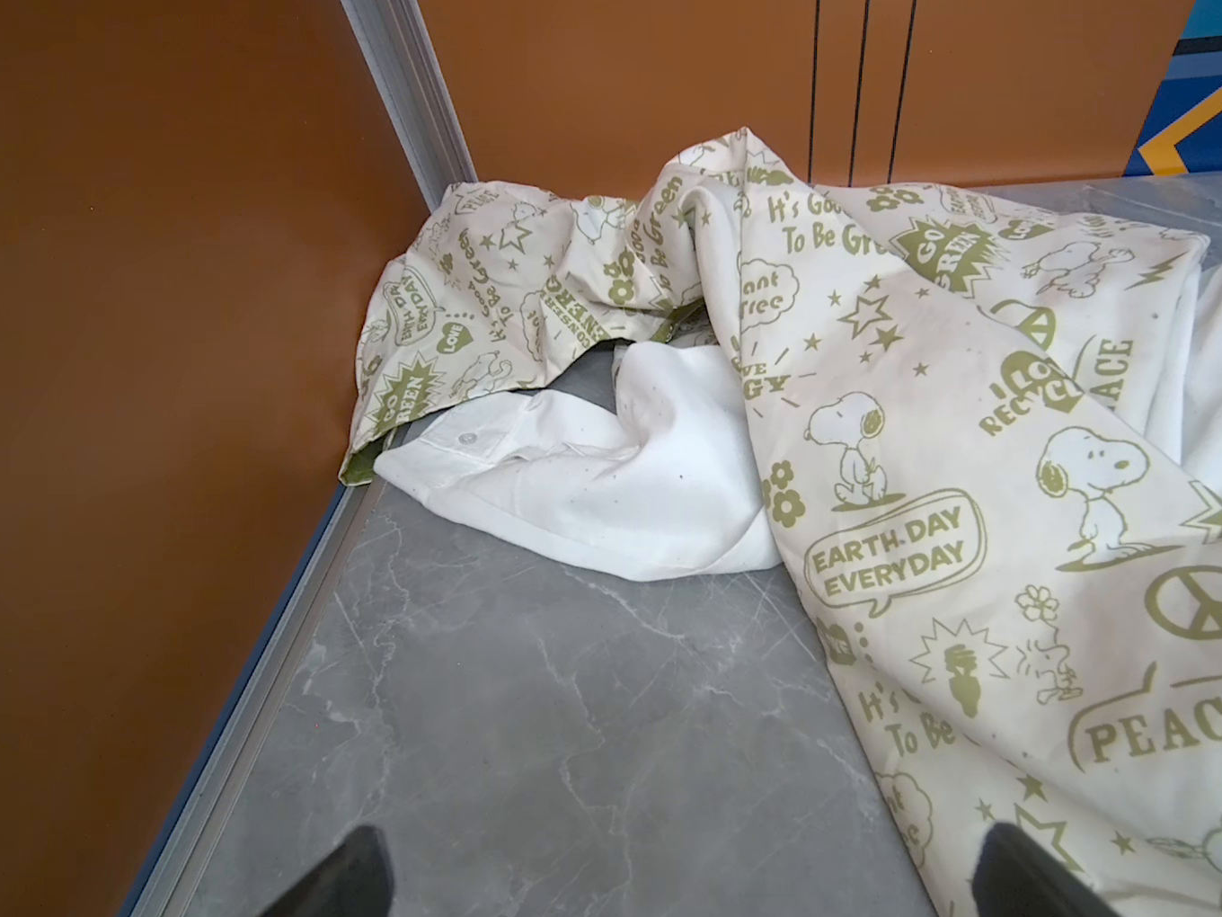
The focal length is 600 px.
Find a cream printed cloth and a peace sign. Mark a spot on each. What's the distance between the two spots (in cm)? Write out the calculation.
Cream printed cloth: pixel (1089, 684), depth ≈ 20.2 cm
Peace sign: pixel (1203, 601), depth ≈ 19.3 cm
Difference in the image plane ≈ 4.1 cm
Depth difference = 20.2 - 19.3 = 0.9 cm
Straight-line distance = √(difference in the image plane² + depth difference²) = √(4.1² + 0.9²) = 4.2 cm
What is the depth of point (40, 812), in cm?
25.8
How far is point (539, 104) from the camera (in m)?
0.541
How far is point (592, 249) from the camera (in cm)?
39.0
